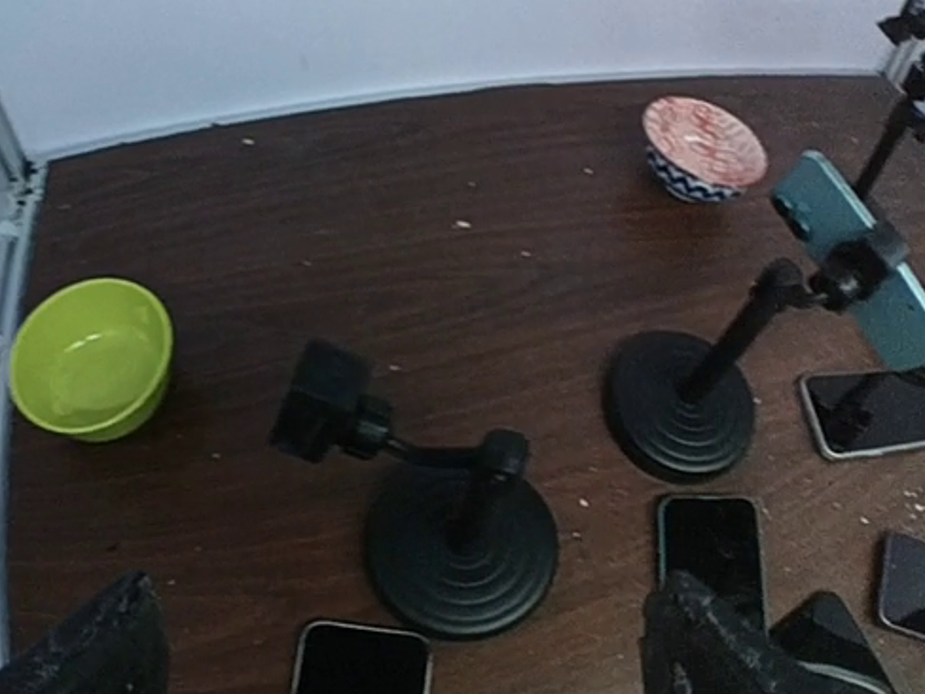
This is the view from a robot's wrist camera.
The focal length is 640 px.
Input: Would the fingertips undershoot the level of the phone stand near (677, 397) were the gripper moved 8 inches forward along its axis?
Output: yes
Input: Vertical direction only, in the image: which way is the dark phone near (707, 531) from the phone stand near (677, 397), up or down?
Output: down
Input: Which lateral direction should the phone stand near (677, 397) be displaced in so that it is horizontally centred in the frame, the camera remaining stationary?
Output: left
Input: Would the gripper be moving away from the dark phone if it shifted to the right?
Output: no
